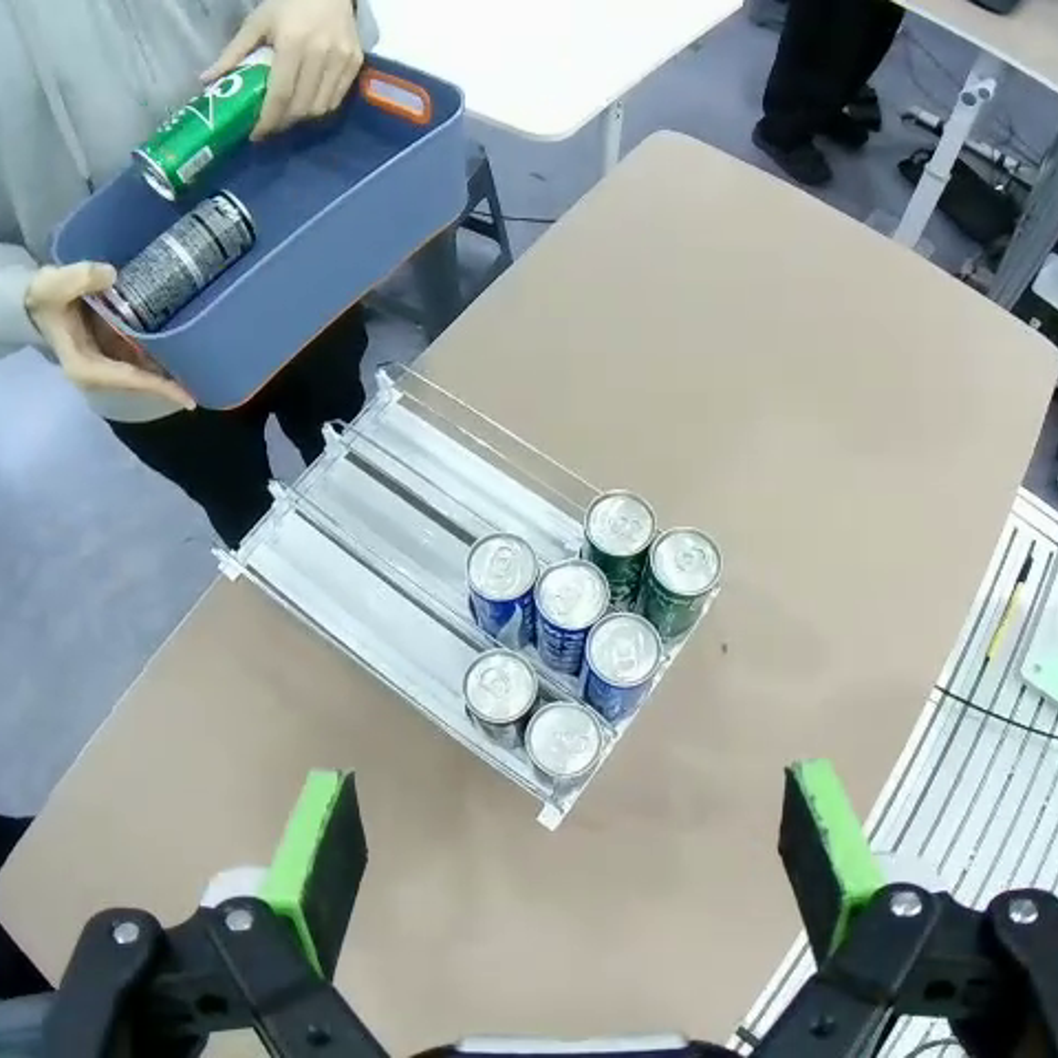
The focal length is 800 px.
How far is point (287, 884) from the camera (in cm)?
10.7
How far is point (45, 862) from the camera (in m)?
0.57
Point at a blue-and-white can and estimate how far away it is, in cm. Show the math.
Location: (499, 560)
Edges: (470, 591), (532, 591)
Size in pixels = 532 - 470 = 62 px
Physical size ≈ 4.3 cm
Depth = focal length · physical size / size in pixels = 800 · 4.3 / 62 = 55.5 cm
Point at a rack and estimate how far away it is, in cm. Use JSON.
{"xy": [358, 552], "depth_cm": 69.3}
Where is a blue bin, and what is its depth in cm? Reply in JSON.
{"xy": [342, 203], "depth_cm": 45.6}
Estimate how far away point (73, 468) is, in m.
1.70
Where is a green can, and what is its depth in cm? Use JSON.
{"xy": [214, 120], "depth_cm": 46.2}
